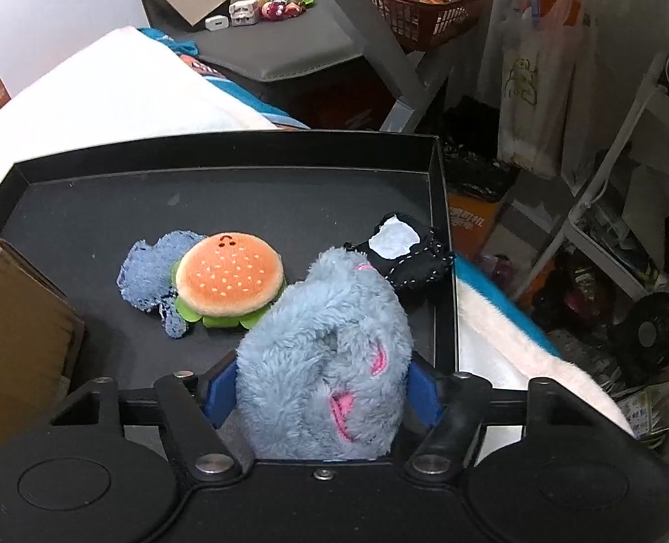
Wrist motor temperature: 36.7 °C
Question: Depth estimate for the fluffy blue plush toy at pixel <321, 358>, please. In centimetres, please. Use a full sentence.
Answer: The camera is 12.1 cm from the fluffy blue plush toy at pixel <321, 358>.

Question: Judging from the image, how far is the burger plush at pixel <229, 280> from the fluffy blue plush toy at pixel <321, 358> in centimetres? Tell me briefly.
Answer: My estimate is 8.5 cm.

Question: What's the 3D distance the spot at <414, 105> to the black tray at pixel <225, 147> in centimetres? Tell me briefly.
Answer: Looks like 40.6 cm.

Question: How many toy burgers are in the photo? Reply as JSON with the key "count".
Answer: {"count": 1}

Question: closer to camera: the spot at <197, 300> or the black tray at pixel <225, 147>? Tell me briefly.
Answer: The closer one is the spot at <197, 300>.

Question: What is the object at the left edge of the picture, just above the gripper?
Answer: a brown cardboard box

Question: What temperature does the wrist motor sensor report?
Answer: The wrist motor temperature is 36.7 °C.

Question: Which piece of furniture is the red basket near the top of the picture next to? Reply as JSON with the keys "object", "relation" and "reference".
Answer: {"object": "red basket", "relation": "next to", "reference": "grey chair"}

